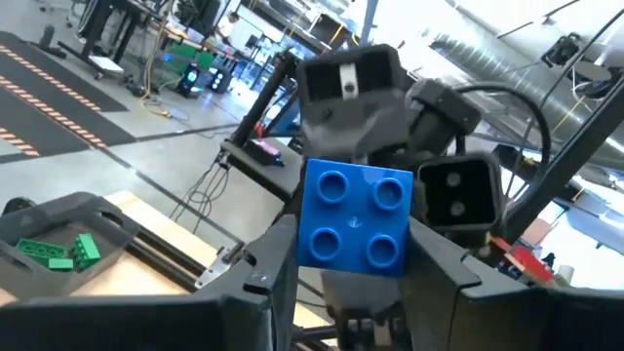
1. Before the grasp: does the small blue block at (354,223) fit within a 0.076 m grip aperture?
yep
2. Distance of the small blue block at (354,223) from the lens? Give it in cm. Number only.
9.3
